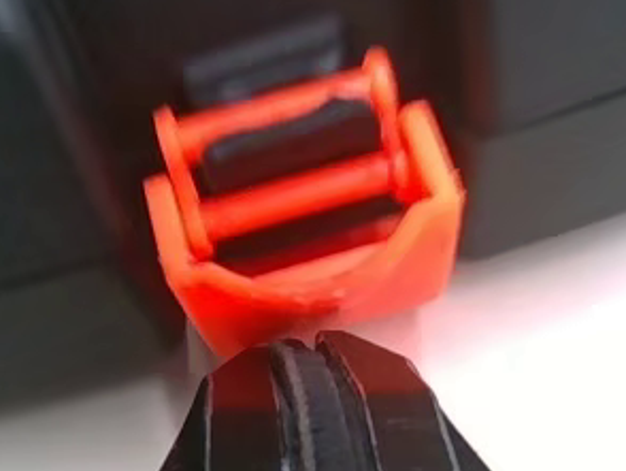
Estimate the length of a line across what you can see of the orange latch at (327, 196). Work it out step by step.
Real span ≈ 2.8 cm
Endpoints: (157, 245), (450, 162)
Apparent span = √((450 - 157)² + (245 - 162)²) = 305 px
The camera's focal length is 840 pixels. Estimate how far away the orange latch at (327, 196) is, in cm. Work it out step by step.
Distance from the camera = focal length · real span / apparent span = 840 · 2.8 / 305 = 7.7 cm
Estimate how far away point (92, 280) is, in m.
0.091
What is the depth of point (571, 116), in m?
0.086
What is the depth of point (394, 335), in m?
0.107
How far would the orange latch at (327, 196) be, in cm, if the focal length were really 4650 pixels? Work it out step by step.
Distance from the camera = focal length · real span / apparent span = 4650 · 2.8 / 305 = 42.7 cm
